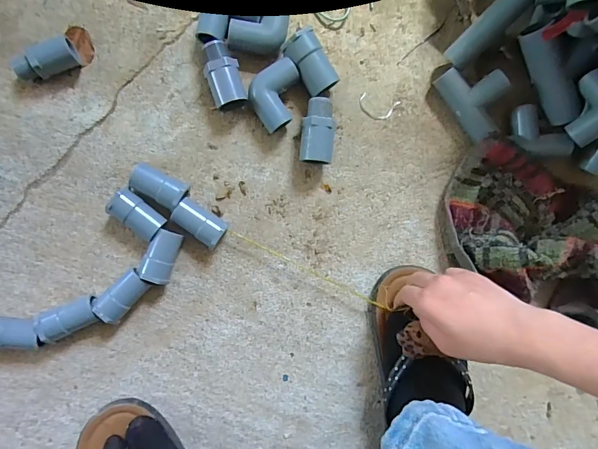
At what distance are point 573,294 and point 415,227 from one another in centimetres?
20.0

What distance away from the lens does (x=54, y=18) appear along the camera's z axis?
0.384 meters

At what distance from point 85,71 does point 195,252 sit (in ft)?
0.703

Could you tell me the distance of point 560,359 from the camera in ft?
0.880

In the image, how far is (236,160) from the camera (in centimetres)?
40.5

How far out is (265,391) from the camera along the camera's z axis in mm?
419

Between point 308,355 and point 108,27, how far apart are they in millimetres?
401

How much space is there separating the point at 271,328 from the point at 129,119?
26.4cm

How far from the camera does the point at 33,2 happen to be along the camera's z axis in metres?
0.385

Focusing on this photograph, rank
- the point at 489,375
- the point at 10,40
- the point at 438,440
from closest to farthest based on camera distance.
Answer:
the point at 438,440 < the point at 10,40 < the point at 489,375

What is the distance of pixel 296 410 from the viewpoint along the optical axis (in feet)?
1.398

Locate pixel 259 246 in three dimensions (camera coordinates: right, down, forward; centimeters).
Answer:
(-4.3, 2.3, 41.3)

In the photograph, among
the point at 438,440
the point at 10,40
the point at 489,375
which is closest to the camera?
the point at 438,440

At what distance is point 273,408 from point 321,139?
29.3 cm

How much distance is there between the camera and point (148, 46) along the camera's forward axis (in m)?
0.398

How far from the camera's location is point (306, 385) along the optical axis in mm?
426

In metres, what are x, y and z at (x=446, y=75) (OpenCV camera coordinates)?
(0.156, -0.157, 0.407)

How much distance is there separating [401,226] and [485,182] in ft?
0.346

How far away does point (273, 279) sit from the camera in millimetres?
417

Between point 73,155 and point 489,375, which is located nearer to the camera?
point 73,155

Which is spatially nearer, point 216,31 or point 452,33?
point 216,31

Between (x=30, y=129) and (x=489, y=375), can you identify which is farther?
(x=489, y=375)

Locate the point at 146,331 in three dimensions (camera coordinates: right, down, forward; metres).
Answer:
(-0.159, 0.112, 0.402)
